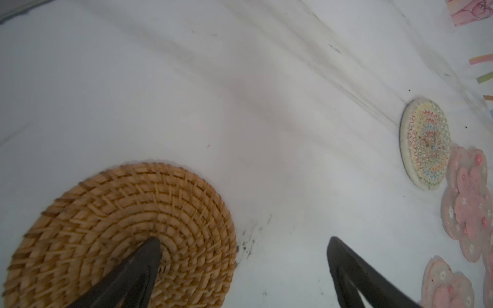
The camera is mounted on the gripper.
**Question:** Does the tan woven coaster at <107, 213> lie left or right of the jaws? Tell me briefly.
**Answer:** Easy: left.

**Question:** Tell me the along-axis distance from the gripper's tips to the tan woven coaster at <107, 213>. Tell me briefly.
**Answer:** I'd say 0.3 in.

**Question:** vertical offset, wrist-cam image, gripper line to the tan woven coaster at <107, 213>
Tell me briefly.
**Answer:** The tan woven coaster at <107, 213> is 0.7 in up.

